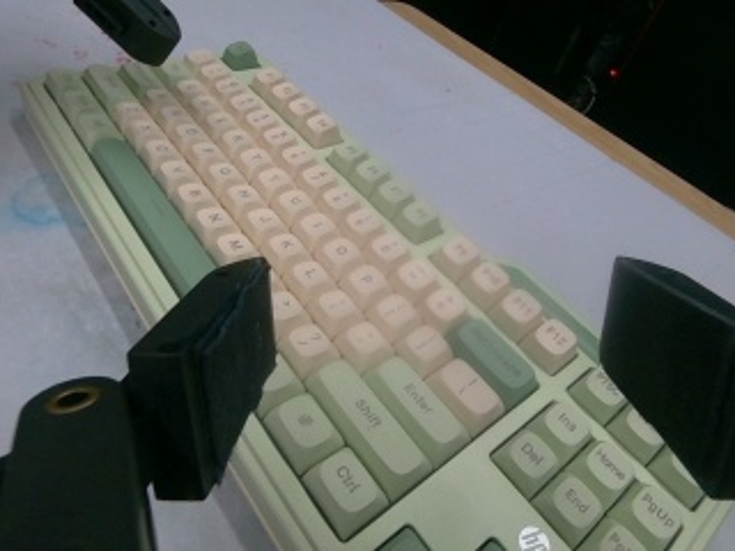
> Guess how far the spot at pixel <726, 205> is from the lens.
Roughly 57.1 inches from the viewpoint.
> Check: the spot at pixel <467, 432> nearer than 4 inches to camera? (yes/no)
No.
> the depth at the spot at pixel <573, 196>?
The spot at pixel <573, 196> sits about 14.1 inches away.
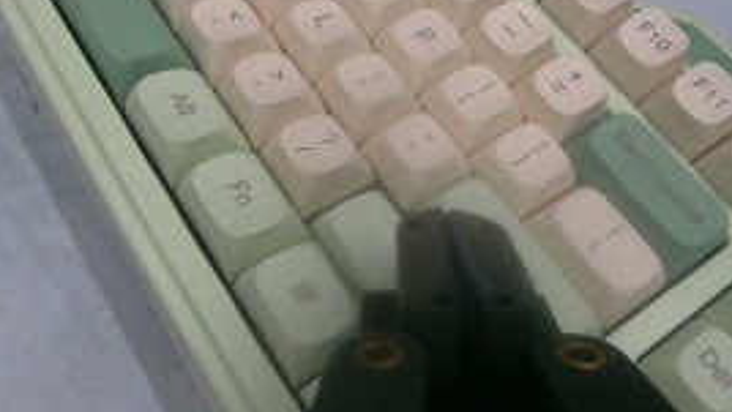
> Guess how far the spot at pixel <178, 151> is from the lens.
Roughly 4.6 inches from the viewpoint.
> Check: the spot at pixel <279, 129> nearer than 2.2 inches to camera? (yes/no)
No.
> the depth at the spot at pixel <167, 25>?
The spot at pixel <167, 25> sits about 5.4 inches away.
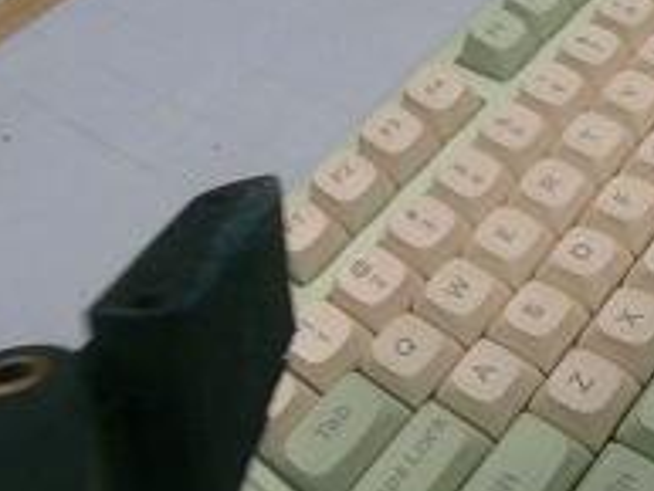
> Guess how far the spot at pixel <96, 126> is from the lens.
Roughly 12.7 inches from the viewpoint.
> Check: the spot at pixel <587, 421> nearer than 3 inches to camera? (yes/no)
No.
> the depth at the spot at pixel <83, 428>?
The spot at pixel <83, 428> sits about 2.8 inches away.
